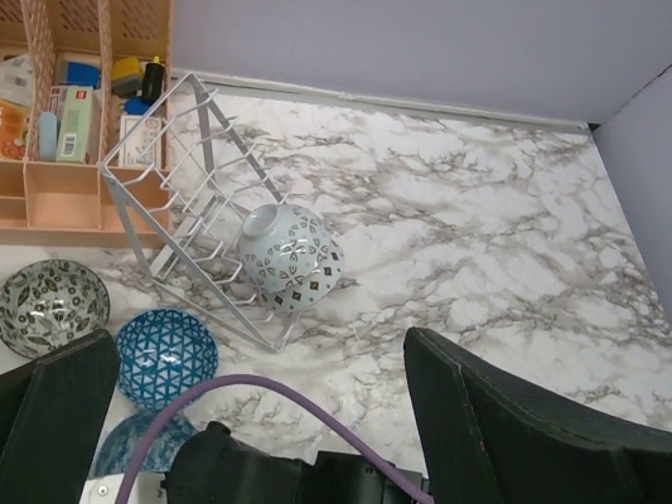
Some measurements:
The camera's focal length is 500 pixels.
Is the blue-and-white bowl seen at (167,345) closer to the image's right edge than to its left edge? no
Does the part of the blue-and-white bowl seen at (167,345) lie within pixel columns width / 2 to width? no
